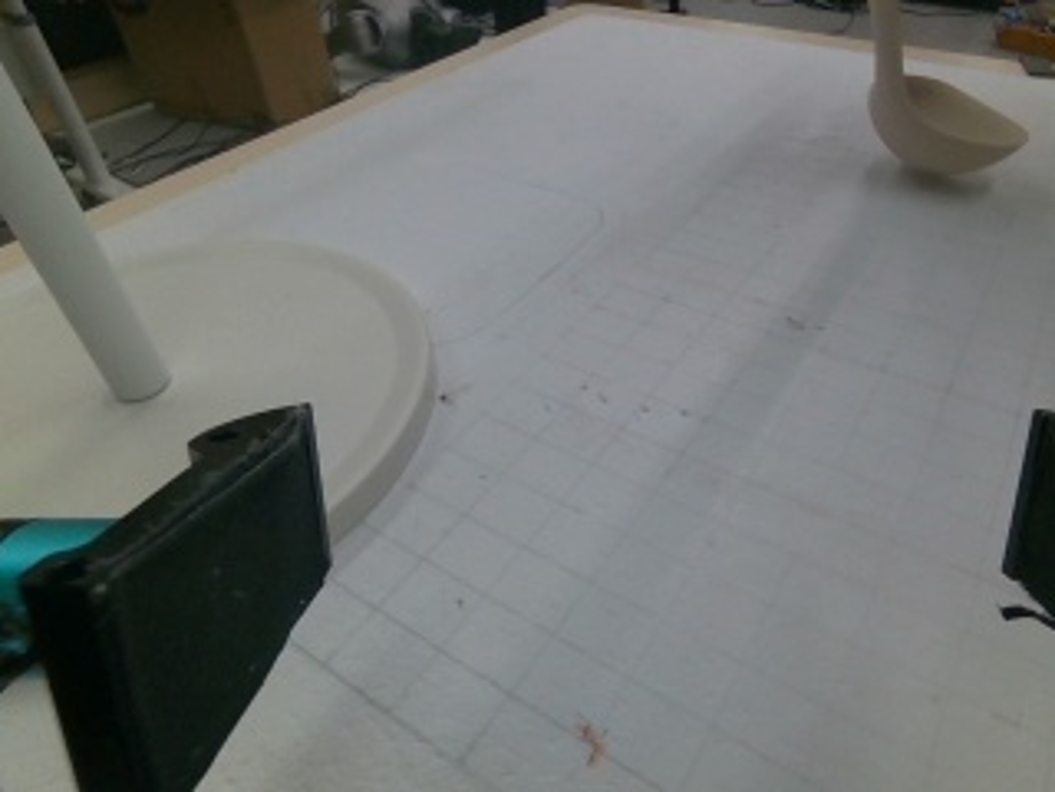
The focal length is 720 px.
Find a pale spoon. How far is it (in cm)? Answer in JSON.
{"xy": [951, 133], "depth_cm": 39.0}
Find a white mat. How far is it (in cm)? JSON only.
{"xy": [753, 430], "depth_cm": 25.5}
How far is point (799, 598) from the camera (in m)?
0.199
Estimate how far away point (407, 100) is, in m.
0.521
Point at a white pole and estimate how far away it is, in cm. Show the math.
Location: (34, 212)
Endpoints: (1, 214), (62, 175)
Span in the image = sqrt((62 - 1)**2 + (214 - 175)**2) = 72 px
True span ~ 2.0 cm
Distance = focal length * true span / span in the image = 720 * 2.0 / 72 = 20.0 cm
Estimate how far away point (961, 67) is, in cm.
59.1
